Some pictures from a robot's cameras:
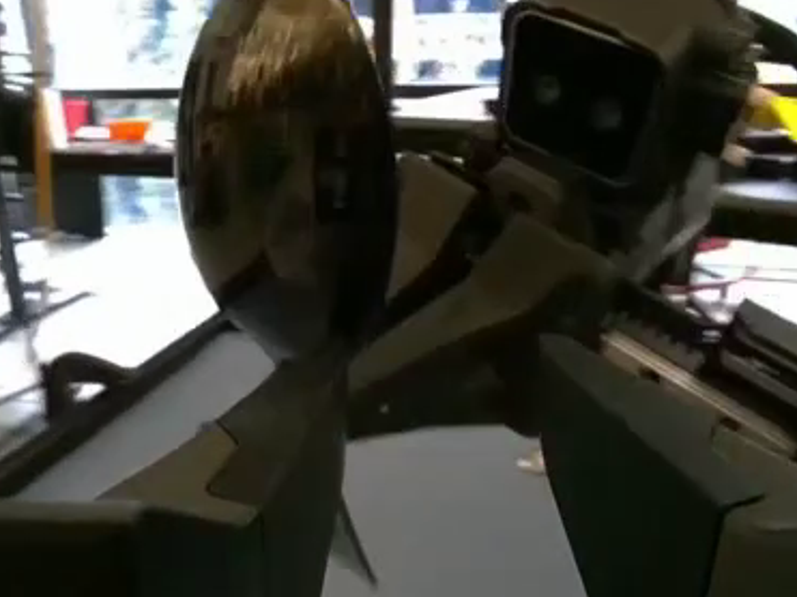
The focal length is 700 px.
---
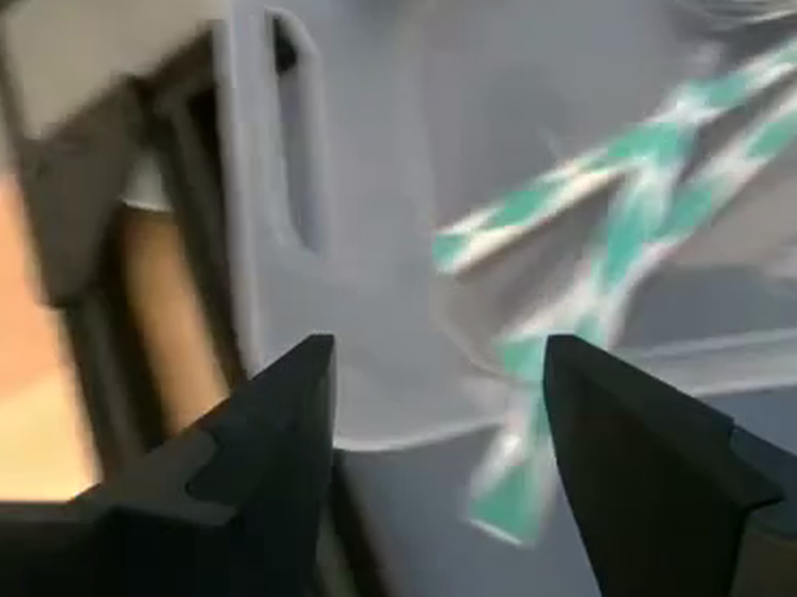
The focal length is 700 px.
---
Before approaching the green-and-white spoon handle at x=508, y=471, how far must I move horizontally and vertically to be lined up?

2 cm to the right / 6 cm down.

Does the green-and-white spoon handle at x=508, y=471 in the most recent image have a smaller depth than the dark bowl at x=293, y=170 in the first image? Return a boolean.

False

